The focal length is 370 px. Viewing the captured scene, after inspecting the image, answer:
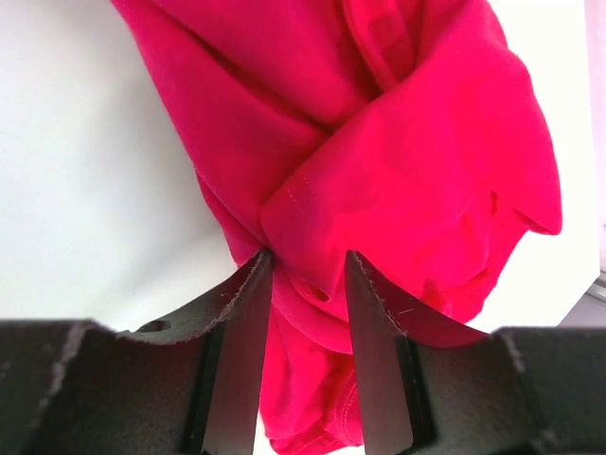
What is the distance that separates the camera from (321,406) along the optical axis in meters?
0.220

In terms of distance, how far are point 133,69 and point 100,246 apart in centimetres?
6.5

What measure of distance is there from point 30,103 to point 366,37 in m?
0.113

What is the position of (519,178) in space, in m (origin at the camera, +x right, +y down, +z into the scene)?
(0.099, -0.024, 0.171)

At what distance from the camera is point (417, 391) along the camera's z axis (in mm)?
61

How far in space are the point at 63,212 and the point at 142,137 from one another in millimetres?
38

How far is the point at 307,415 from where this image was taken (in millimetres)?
215

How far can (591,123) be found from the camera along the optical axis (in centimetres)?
28.1

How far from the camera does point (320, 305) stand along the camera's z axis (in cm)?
16.6

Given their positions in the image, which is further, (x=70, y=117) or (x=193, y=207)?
(x=193, y=207)

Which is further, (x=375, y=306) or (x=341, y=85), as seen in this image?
(x=341, y=85)

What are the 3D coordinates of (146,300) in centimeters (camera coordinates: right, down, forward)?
(-6.8, 3.0, 15.5)

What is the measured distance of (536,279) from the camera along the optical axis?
1.111ft

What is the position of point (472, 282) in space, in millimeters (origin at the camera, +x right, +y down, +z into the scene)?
(117, 37, 263)

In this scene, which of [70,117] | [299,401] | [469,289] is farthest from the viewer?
[469,289]

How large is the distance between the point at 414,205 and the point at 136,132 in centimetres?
11.3

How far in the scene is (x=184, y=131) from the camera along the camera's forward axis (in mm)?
119

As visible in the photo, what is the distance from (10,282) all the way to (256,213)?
8.8 cm

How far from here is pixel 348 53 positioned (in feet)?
0.439

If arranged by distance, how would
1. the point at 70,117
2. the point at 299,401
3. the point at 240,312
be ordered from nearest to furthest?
the point at 240,312 → the point at 70,117 → the point at 299,401

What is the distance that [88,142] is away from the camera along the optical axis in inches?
4.92

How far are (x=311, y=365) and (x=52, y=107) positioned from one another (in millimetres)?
165

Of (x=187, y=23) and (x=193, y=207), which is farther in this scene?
(x=193, y=207)
